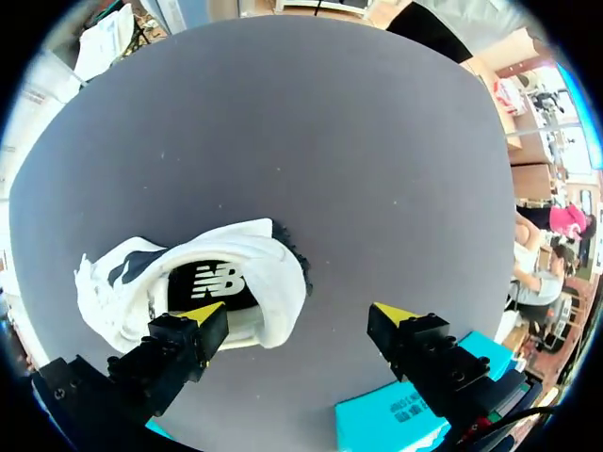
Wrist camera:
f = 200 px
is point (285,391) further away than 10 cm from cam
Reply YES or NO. YES.
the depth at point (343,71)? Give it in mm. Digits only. 196
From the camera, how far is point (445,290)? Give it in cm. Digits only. 25.1
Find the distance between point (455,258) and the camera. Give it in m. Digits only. 0.250
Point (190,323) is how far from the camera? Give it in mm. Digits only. 70
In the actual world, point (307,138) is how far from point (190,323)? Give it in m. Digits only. 0.196
